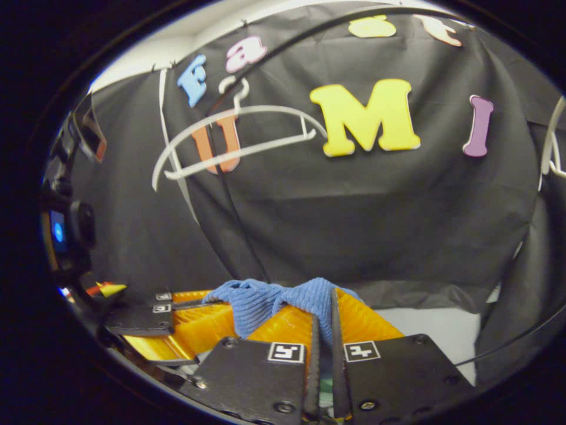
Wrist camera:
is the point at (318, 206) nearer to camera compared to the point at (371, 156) no
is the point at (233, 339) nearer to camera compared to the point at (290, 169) yes
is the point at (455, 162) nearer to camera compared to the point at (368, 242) yes
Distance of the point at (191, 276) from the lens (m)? 0.893 m
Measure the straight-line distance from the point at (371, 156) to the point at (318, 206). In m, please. 0.302 m
